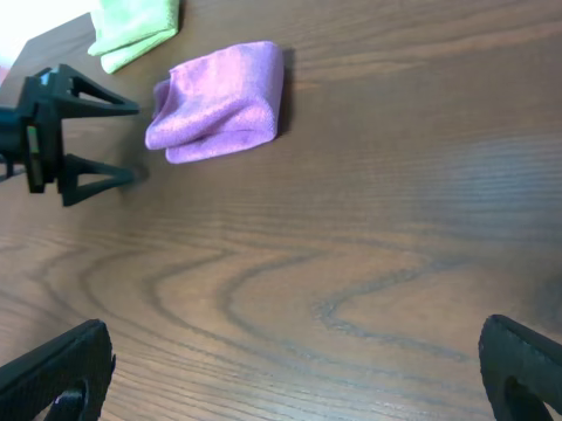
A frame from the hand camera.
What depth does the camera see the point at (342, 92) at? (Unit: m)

I'd say 0.365 m.

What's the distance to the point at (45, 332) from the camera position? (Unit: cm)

That's 43.7 cm.

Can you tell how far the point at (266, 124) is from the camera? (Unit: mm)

Somewhere near 372 mm.

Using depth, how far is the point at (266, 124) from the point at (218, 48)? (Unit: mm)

I get 198 mm.

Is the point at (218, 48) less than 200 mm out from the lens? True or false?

false

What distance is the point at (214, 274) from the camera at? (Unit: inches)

Its depth is about 13.8 in.

